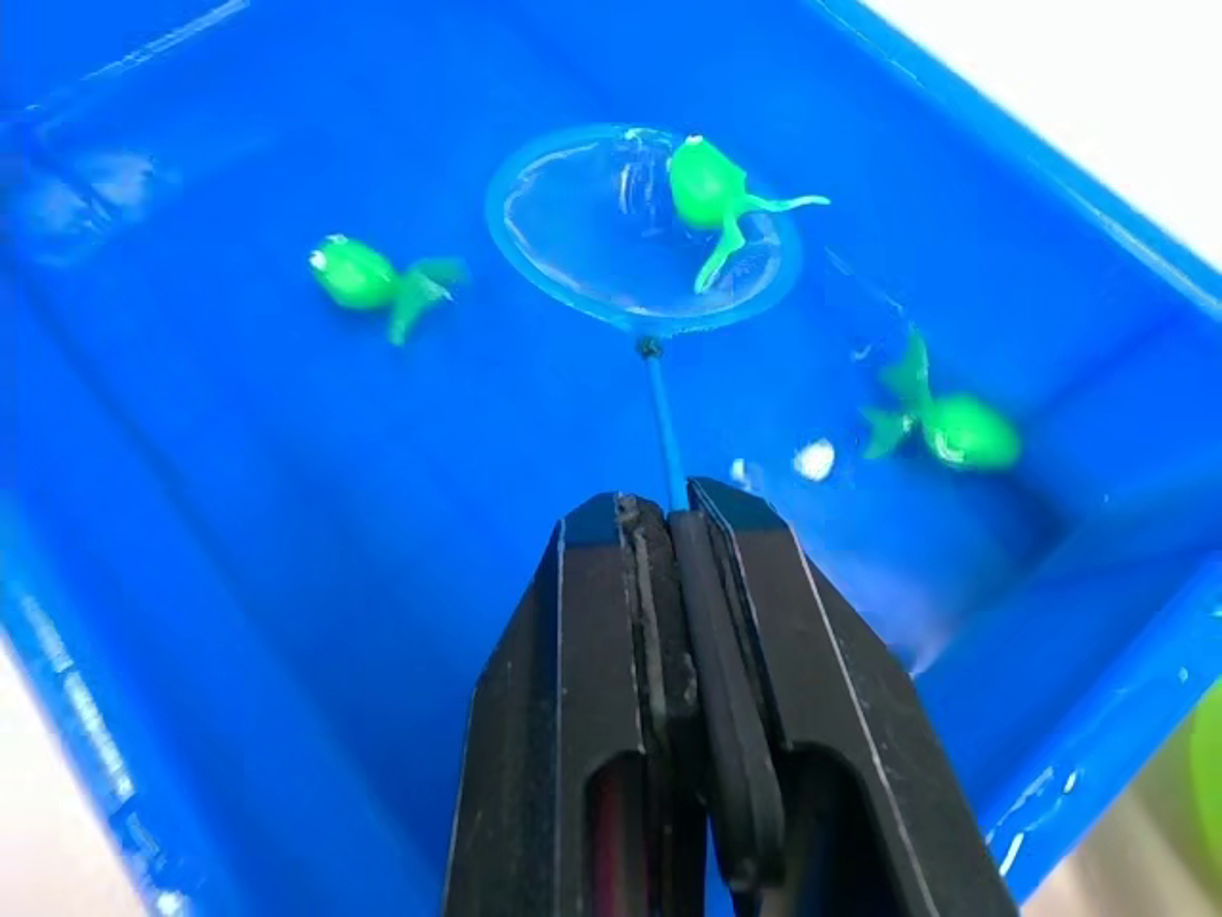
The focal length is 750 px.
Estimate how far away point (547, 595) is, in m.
0.069
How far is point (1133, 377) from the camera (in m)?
0.162
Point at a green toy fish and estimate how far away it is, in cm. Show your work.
Pixel: (363, 281)
Edges: (333, 236), (433, 307)
Apparent size = √((433 - 333)² + (307 - 236)²) = 123 px
Real size ≈ 3.1 cm
Distance from the camera = focal length × real size / apparent size = 750 × 3.1 / 123 = 18.9 cm
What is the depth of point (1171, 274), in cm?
14.5
